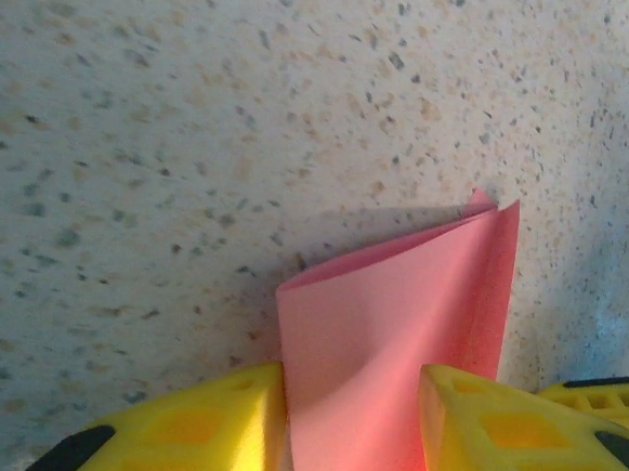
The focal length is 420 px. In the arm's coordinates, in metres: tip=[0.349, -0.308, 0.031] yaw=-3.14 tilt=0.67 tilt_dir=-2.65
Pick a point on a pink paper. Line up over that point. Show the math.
Pink paper: pixel (395, 306)
Going straight down, the gripper lands at: (321, 362)
Error right in the image ~ 0.023 m
Error up in the image ~ 0.010 m
Image right, in the arm's axes = (cos(yaw), sin(yaw)) = (cos(-3.14), sin(-3.14)) = (-1.000, -0.002)
Image up, in the arm's axes = (-sin(yaw), cos(yaw)) = (0.002, -1.000)
Move = error right * image right + error up * image up = 0.023 * (-1.000, -0.002) + 0.010 * (0.002, -1.000) = (-0.023, -0.010) m
Goal = tip + move = (0.349, -0.308) + (-0.023, -0.010) = (0.326, -0.318) m
Distance to move = sqrt((-0.023)**2 + (-0.010)**2) = 0.025 m
Lined up to begin with (within 0.02 m)? 0.025 >= 0.02, so no
